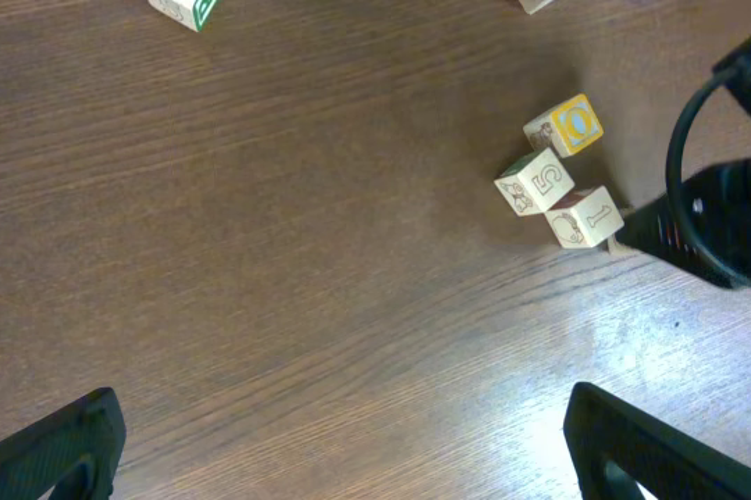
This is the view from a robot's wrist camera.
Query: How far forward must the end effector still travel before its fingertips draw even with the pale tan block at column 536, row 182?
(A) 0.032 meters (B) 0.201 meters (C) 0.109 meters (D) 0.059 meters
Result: B
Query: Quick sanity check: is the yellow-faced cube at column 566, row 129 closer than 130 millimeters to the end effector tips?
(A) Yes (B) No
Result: B
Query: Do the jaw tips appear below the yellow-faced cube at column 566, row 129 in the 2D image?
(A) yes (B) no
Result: A
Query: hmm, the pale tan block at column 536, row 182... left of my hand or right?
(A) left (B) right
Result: B
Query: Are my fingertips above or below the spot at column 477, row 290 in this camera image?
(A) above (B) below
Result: B
